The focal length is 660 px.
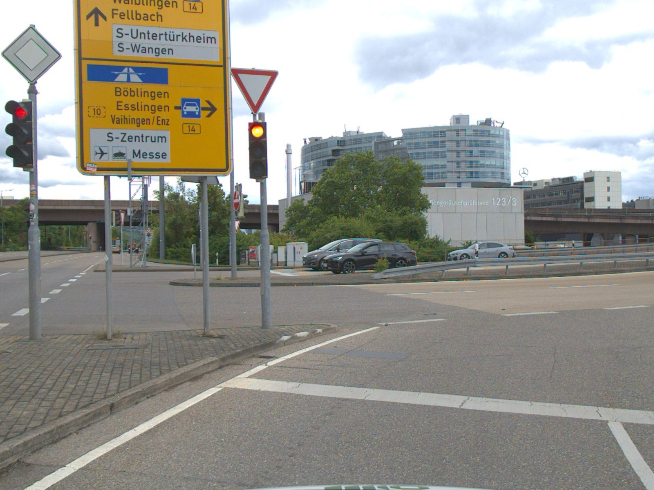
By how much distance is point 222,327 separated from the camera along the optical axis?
12417 mm

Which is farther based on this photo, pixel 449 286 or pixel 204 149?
pixel 449 286

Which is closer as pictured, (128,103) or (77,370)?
(77,370)

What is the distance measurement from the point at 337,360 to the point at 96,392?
327 cm

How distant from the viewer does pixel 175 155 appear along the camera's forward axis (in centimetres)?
1005

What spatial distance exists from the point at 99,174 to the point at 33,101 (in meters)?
1.34

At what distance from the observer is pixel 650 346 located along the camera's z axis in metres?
9.58

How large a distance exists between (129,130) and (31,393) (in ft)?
15.8

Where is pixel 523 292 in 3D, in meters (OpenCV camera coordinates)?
(5.92, 1.37, 19.77)

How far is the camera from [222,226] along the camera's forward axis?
57.2m

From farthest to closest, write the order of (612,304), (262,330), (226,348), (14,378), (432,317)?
(612,304)
(432,317)
(262,330)
(226,348)
(14,378)

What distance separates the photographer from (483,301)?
16.8 meters

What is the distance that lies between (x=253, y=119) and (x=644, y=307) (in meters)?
10.2

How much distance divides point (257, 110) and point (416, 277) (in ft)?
50.6

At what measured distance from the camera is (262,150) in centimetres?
1091

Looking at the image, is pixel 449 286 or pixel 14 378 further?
pixel 449 286

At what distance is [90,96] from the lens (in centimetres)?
978

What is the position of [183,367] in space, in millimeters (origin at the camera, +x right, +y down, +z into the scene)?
(-1572, 1281, 7291)

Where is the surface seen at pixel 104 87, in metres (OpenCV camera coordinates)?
(-3.29, -2.22, 9.85)

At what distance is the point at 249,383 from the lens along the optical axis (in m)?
7.06

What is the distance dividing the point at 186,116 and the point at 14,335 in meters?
4.75

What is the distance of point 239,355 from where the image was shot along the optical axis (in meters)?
8.33

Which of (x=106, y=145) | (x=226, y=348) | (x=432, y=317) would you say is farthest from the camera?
(x=432, y=317)
